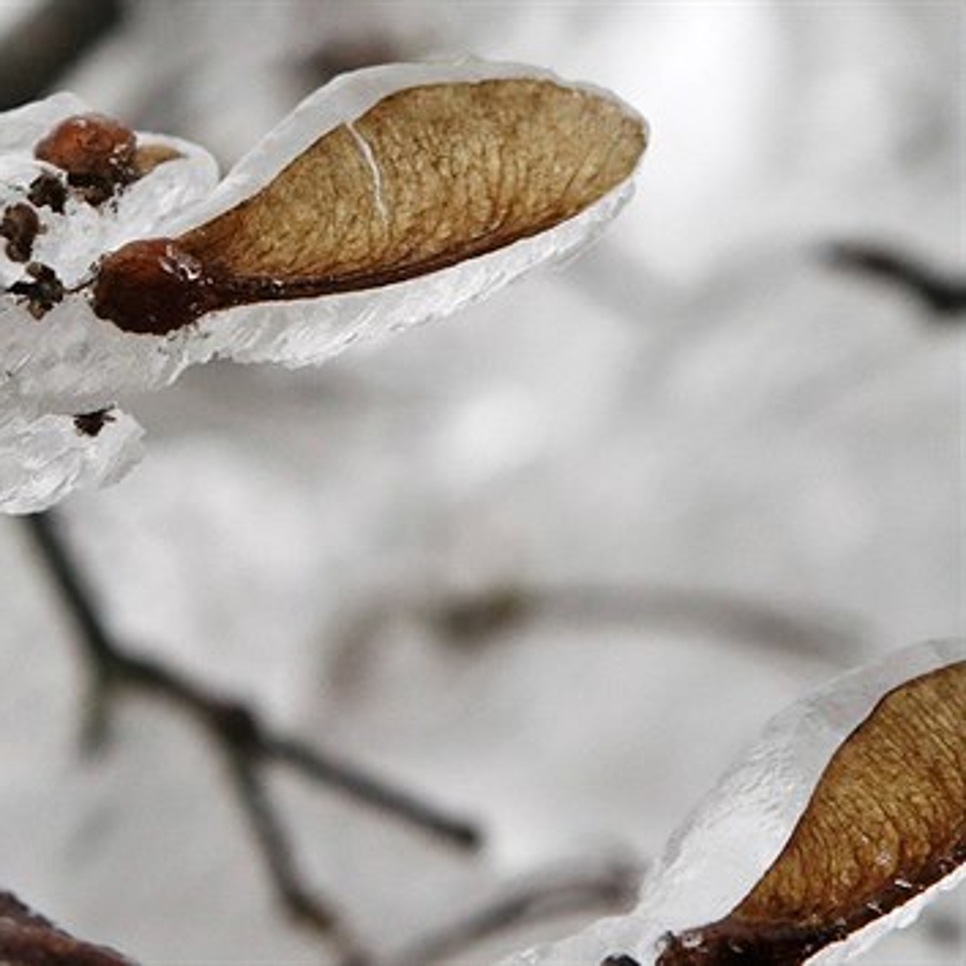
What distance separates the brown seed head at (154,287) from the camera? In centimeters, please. Approximately 19.0 cm
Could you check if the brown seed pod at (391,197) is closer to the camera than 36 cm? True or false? True
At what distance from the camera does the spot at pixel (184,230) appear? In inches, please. Approximately 7.5 in
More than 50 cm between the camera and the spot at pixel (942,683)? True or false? False
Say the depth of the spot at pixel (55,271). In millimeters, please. Approximately 192 mm
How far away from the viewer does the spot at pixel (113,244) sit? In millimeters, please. Approximately 194 mm
